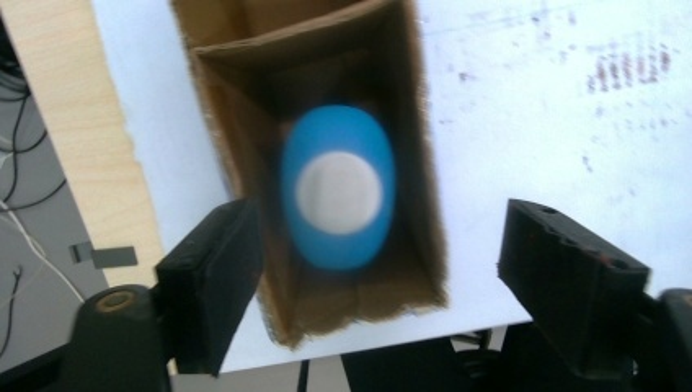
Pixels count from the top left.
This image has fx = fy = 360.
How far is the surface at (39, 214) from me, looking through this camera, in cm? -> 110.8cm
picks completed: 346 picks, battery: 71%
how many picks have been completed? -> 346 picks have been completed.
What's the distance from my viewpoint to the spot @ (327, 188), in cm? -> 16.3cm
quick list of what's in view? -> Gripper jaws, cardboard box, rounded object, paper, table edge, cables.
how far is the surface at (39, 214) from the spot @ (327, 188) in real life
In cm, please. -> 134.7cm
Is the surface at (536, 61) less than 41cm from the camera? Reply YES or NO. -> YES
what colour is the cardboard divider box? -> The cardboard box is brown.
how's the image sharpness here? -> The image is a bit soft and blurry, including the object in the middle.
